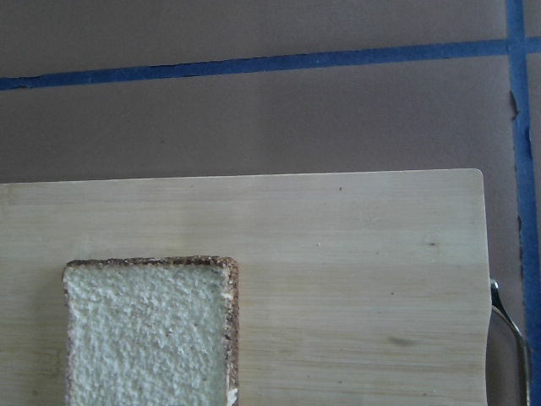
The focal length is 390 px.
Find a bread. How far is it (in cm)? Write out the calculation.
Location: (162, 336)
Opposite edges: (68, 331), (237, 331)
Span in pixels = 237 - 68 = 169 px
Physical span ≈ 11.0 cm
Depth = focal length · physical span / span in pixels = 390 · 11.0 / 169 = 25.4 cm
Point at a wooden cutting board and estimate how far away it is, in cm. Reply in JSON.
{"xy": [365, 298], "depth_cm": 23.6}
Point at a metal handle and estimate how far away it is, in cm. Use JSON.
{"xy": [499, 309], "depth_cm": 23.2}
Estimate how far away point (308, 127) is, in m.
0.26
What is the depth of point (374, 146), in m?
0.25
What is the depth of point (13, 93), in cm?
29.5
